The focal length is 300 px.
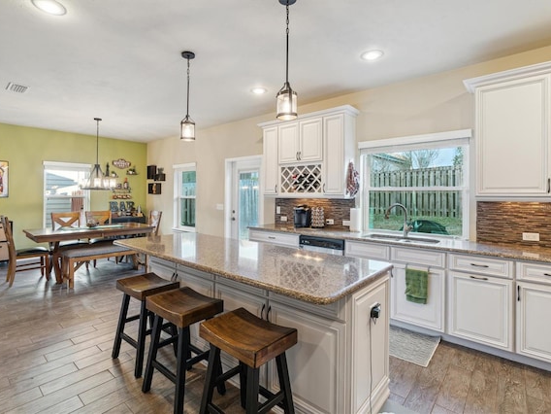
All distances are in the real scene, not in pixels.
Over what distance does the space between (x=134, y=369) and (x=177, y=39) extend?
9.10 ft

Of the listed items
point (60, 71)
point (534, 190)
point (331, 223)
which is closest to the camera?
point (534, 190)

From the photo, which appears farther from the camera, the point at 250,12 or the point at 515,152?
the point at 515,152

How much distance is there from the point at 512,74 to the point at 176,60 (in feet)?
10.1

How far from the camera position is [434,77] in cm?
340

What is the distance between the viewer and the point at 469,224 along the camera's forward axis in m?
3.24

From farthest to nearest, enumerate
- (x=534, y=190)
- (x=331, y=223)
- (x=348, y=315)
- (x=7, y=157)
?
(x=7, y=157)
(x=331, y=223)
(x=534, y=190)
(x=348, y=315)

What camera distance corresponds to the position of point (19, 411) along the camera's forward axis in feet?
6.10

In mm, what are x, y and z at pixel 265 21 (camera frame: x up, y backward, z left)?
(1462, -2381, 83)

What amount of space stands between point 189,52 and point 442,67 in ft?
8.54

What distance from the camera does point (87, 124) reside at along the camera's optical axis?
5608 millimetres

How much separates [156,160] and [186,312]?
20.3 feet

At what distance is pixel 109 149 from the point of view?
6840 mm

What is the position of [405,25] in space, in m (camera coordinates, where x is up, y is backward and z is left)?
(1.46, -2.46, -1.04)

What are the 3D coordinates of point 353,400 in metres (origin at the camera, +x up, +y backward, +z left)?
(-1.06, -1.67, -0.43)

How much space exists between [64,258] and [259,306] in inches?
153

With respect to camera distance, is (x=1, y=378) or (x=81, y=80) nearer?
(x=1, y=378)

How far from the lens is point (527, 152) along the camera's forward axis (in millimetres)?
2650

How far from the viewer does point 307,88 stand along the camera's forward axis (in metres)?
3.85

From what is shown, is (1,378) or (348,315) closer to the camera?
(348,315)

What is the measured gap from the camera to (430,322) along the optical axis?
2.93 metres

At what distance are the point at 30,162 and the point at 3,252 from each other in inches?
69.9

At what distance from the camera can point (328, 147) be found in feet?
12.7
